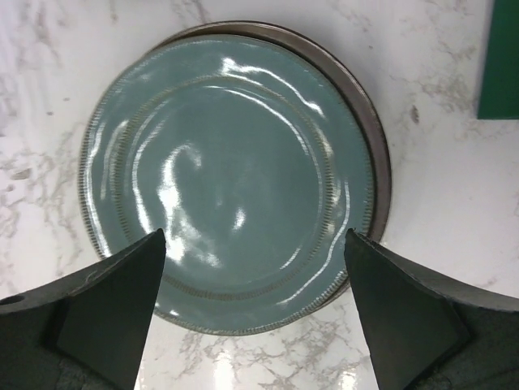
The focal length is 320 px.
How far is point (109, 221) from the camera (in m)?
0.26
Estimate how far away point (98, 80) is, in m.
0.27
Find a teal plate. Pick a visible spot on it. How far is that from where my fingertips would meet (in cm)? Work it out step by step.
Where the fingertips would meet: pixel (253, 240), depth: about 14.9 cm
Teal plate: pixel (220, 142), depth: about 23.9 cm
Ahead = object depth - fingertip depth = 23.9 - 14.9 = 9.0 cm
Right of the fingertips: about -2.6 cm
Down from the fingertips: about -6.1 cm
Straight-line distance = sqrt(ahead^2 + right^2 + down^2) = sqrt(9.0^2 + (-2.6)^2 + (-6.1)^2) = 11.2 cm
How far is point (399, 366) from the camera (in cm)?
9.3
